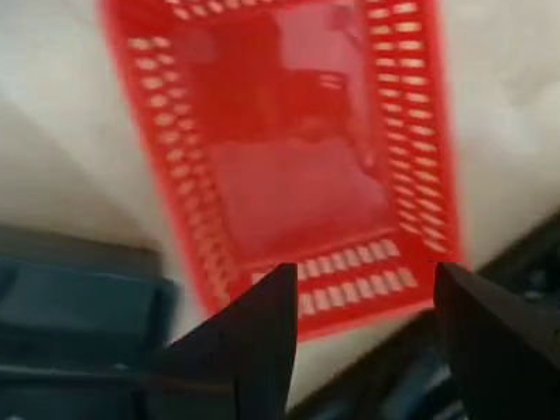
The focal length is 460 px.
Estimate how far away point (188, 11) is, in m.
0.18
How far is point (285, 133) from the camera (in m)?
0.23
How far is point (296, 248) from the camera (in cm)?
24.8
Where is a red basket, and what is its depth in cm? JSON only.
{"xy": [274, 40], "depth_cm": 20.9}
